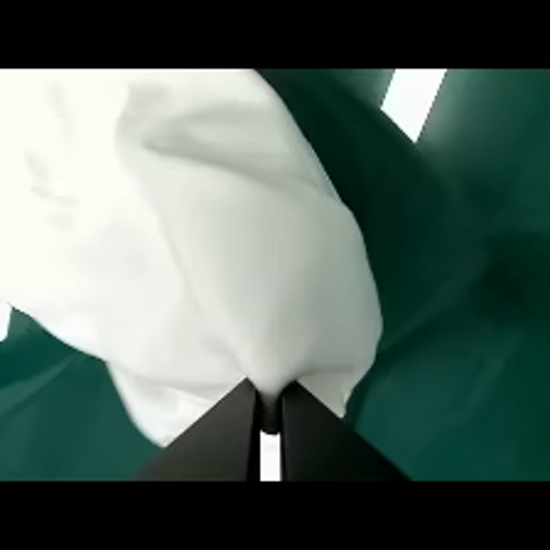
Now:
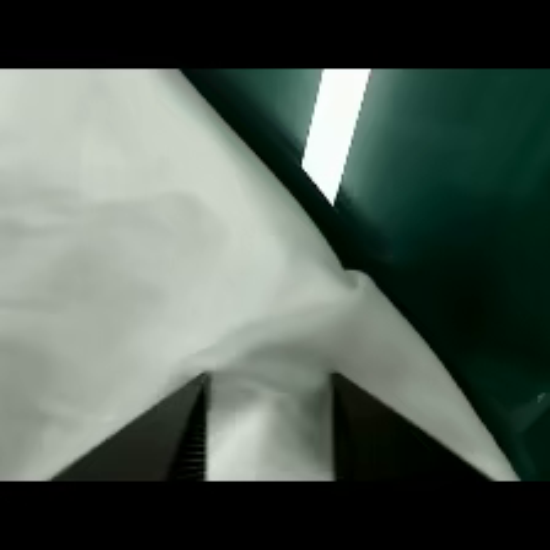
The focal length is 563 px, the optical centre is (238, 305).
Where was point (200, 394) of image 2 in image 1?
on the gripper
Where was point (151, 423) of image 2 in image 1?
on the gripper
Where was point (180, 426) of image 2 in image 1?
on the gripper
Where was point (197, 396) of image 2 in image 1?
on the gripper
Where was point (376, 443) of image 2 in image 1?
on the gripper
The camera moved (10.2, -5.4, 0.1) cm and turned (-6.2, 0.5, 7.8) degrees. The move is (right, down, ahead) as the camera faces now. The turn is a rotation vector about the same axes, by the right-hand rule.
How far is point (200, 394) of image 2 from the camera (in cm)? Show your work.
Same point in image 1: it moves with the camera, so can't triangulate
Depth by eye ≈ 14.9 cm
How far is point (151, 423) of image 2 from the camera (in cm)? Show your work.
Same point in image 1: it moves with the camera, so can't triangulate
Depth by eye ≈ 12.8 cm
